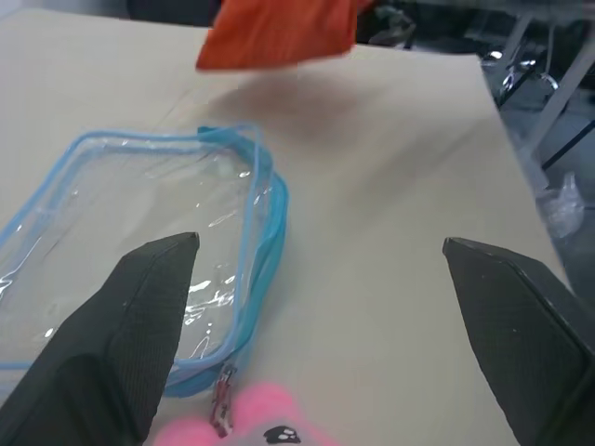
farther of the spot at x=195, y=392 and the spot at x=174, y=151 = spot at x=174, y=151
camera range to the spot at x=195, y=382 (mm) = 185
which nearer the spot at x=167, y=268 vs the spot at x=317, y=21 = spot at x=167, y=268
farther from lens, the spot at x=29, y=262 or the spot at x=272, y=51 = spot at x=272, y=51
